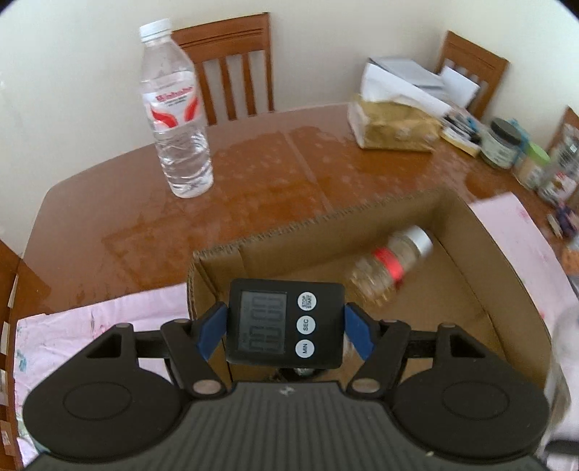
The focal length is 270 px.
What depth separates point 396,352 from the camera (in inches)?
2.94

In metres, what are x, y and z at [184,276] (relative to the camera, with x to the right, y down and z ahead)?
(-0.104, 0.033, 0.261)

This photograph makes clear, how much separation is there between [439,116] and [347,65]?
0.914 meters

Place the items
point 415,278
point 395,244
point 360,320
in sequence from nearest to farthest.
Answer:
1. point 360,320
2. point 395,244
3. point 415,278

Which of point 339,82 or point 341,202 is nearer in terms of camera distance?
point 341,202

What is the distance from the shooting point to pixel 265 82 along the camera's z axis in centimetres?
90.9

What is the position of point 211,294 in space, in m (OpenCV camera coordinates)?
(-0.060, 0.040, 0.207)

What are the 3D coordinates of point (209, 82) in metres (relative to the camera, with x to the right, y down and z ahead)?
(-0.286, -0.594, 0.842)

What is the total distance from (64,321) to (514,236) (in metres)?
0.576

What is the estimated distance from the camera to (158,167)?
36.7 centimetres

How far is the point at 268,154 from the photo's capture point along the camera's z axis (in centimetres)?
37.2

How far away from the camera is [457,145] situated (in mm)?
389

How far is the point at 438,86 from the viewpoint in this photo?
0.819m

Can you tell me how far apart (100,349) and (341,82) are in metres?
1.289

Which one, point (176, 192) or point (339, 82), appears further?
point (339, 82)

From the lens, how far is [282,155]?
369 mm

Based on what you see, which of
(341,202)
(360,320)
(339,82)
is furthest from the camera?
(339,82)

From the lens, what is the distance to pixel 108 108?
79.0 cm

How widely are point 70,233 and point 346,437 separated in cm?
41.8

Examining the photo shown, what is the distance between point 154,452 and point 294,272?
0.212 meters

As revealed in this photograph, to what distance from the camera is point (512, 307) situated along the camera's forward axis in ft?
0.553

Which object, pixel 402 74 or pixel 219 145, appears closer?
pixel 219 145

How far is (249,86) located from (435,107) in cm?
80.4
